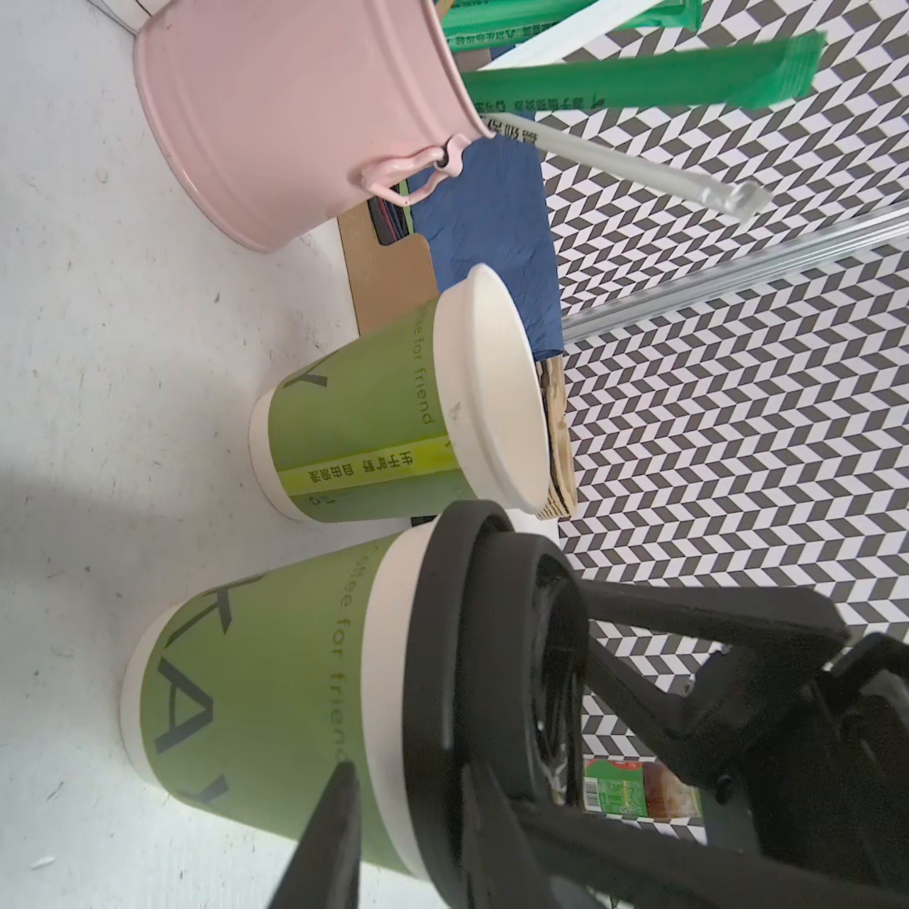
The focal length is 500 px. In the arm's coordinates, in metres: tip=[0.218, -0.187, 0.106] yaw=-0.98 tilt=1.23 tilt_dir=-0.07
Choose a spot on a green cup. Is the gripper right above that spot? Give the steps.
Green cup: at (269, 691)
Spot straight below the gripper: (78, 751)
Gap right in the picture ≈ 0.009 m
Gap up in the picture ≈ 0.014 m
Picture right, in the arm's axes = (cos(yaw), sin(yaw)) = (cos(-0.98), sin(-0.98)) = (0.557, -0.830)
Picture up, in the arm's axes = (-sin(yaw), cos(yaw)) = (0.830, 0.557)
Move = gap right × picture right + gap up × picture up = 0.009 × (0.557, -0.830) + 0.014 × (0.830, 0.557) = (0.017, 0.000) m
Goal = tip + move = (0.218, -0.187) + (0.017, 0.000) = (0.235, -0.187) m
Length of the move = √(0.017² + 0.000²) = 0.017 m
Lined up (within 0.02 m)? 0.017 < 0.02, so yes
